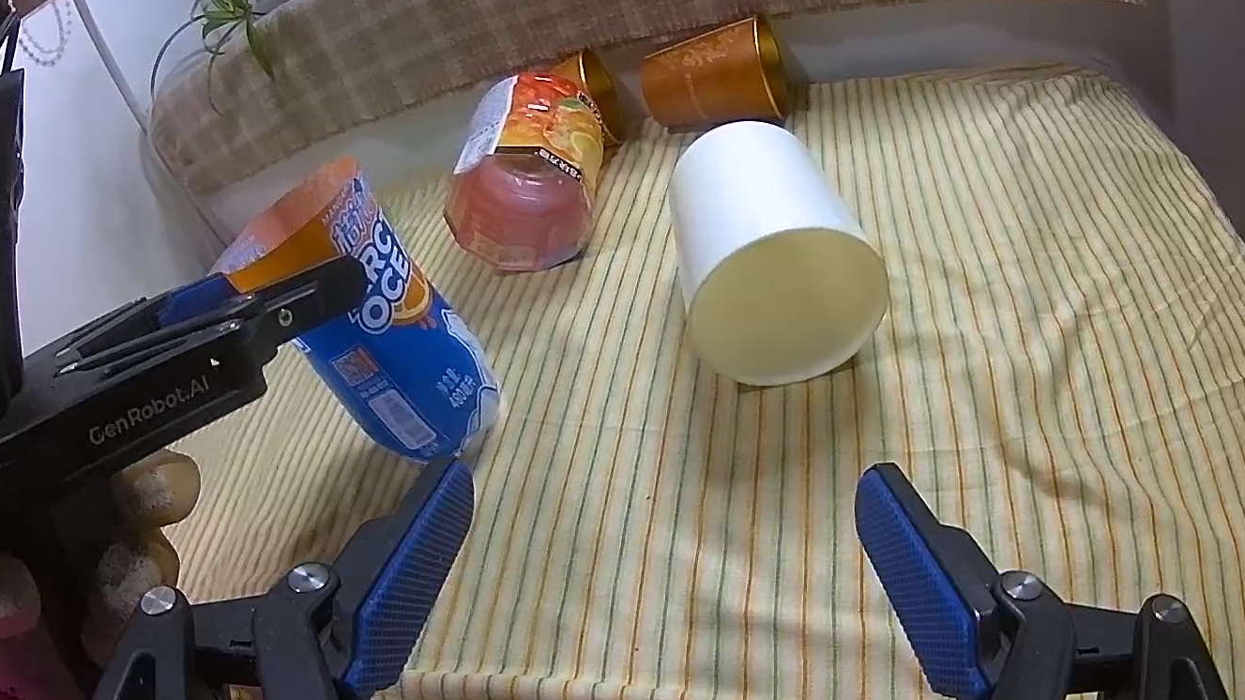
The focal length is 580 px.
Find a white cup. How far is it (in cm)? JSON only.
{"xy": [781, 277], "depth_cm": 19.0}
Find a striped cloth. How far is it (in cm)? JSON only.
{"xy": [661, 637], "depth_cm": 16.8}
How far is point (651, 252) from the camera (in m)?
0.306
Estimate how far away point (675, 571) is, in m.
0.184
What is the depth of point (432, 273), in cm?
35.2
